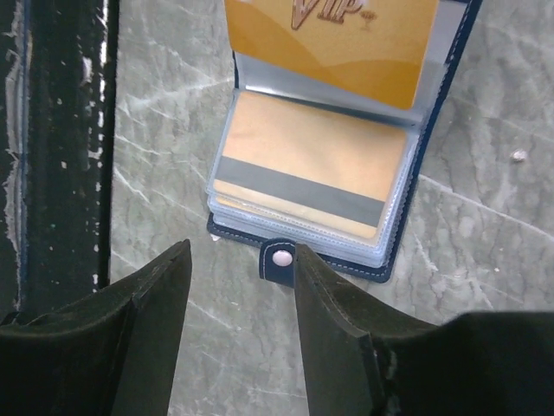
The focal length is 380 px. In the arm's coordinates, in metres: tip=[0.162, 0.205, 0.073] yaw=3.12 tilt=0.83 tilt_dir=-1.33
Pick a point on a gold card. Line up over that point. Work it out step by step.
Gold card: at (348, 42)
Spot straight below the gripper: (267, 236)
Gap right in the picture ≈ 0.040 m
Gap up in the picture ≈ 0.074 m
Picture right, in the arm's axes = (cos(yaw), sin(yaw)) = (cos(3.12), sin(3.12)) = (-1.000, 0.022)
Picture up, in the arm's axes = (-sin(yaw), cos(yaw)) = (-0.022, -1.000)
Move = gap right · picture right + gap up · picture up = 0.040 · (-1.000, 0.022) + 0.074 · (-0.022, -1.000) = (-0.042, -0.073) m
Target = tip + move = (0.162, 0.205) + (-0.042, -0.073) = (0.120, 0.132) m
Length of the move = √((-0.042)² + (-0.073)²) = 0.084 m
Already lined up (within 0.02 m)? 0.084 ≥ 0.02, so no
